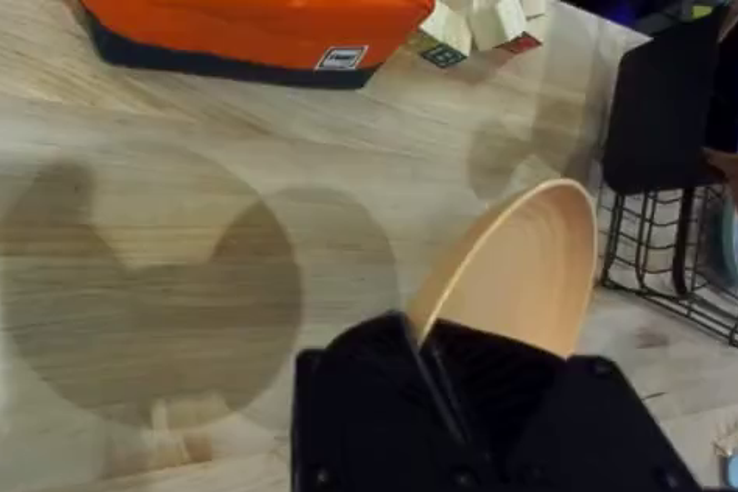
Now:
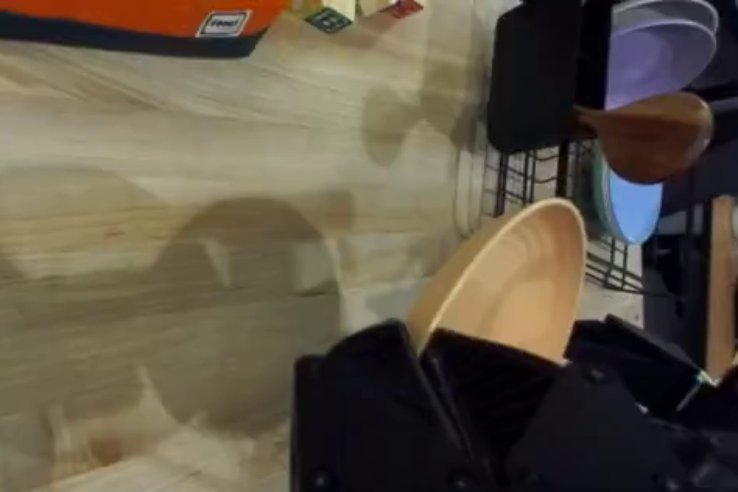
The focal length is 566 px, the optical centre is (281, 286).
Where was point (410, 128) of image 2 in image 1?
[518, 162]
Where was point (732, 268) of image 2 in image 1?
out of view
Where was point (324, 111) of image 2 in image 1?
[431, 142]
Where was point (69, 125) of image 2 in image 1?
[193, 146]
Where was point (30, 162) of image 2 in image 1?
[157, 178]
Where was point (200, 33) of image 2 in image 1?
[318, 66]
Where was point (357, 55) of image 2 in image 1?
[469, 89]
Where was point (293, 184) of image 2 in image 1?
[395, 212]
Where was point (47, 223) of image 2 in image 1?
[166, 233]
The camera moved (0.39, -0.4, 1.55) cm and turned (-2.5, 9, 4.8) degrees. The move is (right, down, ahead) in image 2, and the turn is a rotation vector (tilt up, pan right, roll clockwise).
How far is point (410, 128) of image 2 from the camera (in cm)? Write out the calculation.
Match in image 1: (518, 162)
Lens distortion: small
Corrected for the turn = (518, 162) rotated by (2.5, -9, -4.8) degrees = (410, 128)
Shift in x = 410 - 410 = 0 px, too small to triangulate
Estimated depth ~ 55.1 cm
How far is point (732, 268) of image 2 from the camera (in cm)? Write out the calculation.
Match in image 1: out of view, so can't triangulate
Estimated depth ~ 171.0 cm
